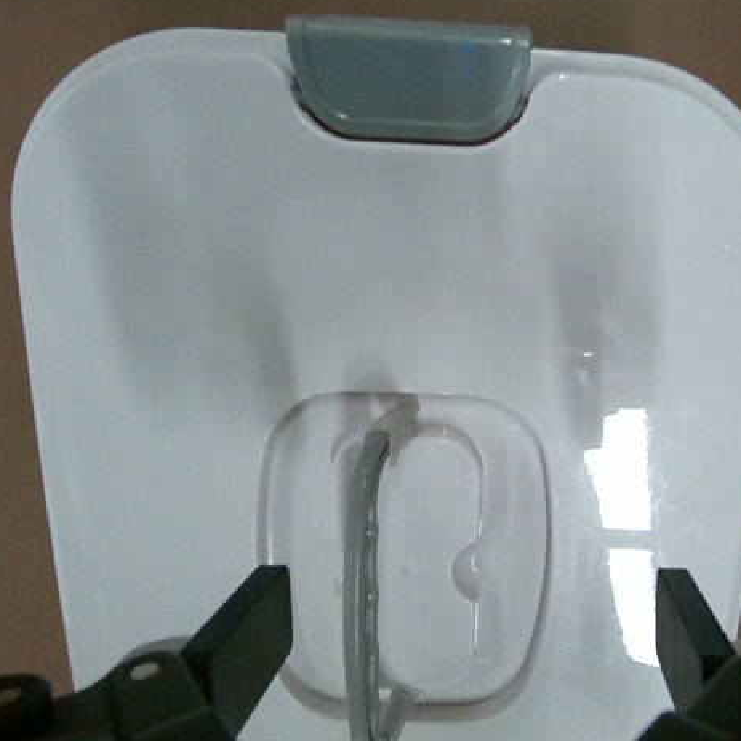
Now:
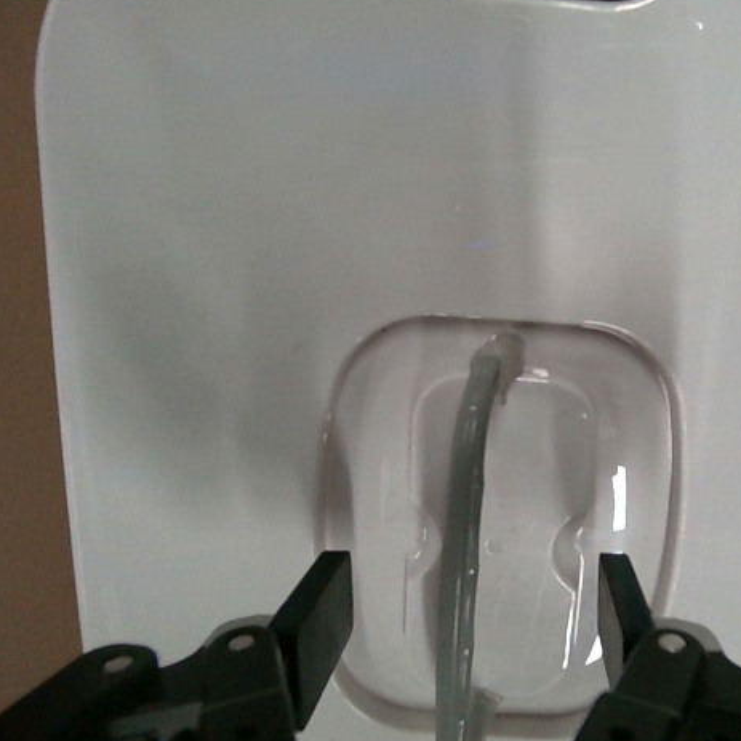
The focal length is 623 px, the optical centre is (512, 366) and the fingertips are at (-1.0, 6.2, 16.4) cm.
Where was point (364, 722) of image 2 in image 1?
[305, 714]
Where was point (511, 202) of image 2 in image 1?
[402, 303]
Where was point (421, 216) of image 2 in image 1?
[331, 316]
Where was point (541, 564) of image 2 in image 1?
[443, 582]
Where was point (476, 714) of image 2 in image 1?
[395, 705]
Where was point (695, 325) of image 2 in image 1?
[557, 397]
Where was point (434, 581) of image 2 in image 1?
[346, 602]
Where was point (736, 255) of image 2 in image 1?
[586, 342]
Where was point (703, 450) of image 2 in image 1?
[568, 491]
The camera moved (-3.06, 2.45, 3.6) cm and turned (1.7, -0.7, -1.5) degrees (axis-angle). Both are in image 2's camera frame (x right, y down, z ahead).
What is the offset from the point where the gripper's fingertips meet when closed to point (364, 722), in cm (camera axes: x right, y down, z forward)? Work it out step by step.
Match in image 1: (305, 714)
Lens distortion: small
With the camera's turn undone = (305, 714) rotated by (-1.7, 0.7, 1.5) degrees = (301, 732)
Parallax in x = 301 - 364 = -63 px
Pixels from centre = 301 - 512 = -211 px
Depth = (focal length * move right - pixels from centre * move ahead) / parallax = (623 * (-3.06) - (-211) * 3.6) / (-63) = (-1906.38 - (-759.6)) / (-63) = -1146.78 / (-63) = 18.2 cm
Right of the camera: about -4.4 cm
Down from the camera: about 10.5 cm
Offset = (right, down, depth) - fingertips = (-4.4, 10.5, 18.2) - (-1.0, 6.2, 16.4) = (-3.4, 4.3, 1.8) cm
If I closed now, would that point be between the fingertips? no
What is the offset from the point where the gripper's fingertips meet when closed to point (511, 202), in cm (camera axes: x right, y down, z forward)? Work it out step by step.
Match in image 1: (402, 303)
Lens distortion: small
With the camera's turn undone = (402, 303) rotated by (-1.7, 0.7, 1.5) degrees = (412, 319)
Parallax in y = 319 - 202 = 117 px
Pixels from centre = 319 - 366 = -47 px
Depth = (focal length * move down - pixels from centre * move ahead) / parallax = (623 * 2.45 - (-47) * 3.6) / 117 = (1526.35 - (-169.2)) / 117 = 1695.55 / 117 = 14.5 cm
Right of the camera = (x - centre x) * depth / focal length = (511 - 512) * 14.5 / 623 = 0.0 cm
Down from the camera = (y - centre y) * depth / focal length = (202 - 366) * 14.5 / 623 = -3.8 cm
Offset = (right, down, depth) - fingertips = (0.0, -3.8, 14.5) - (-1.0, 6.2, 16.4) = (1.0, -10.0, -1.9) cm
If I closed now, would that point be between the fingertips? no
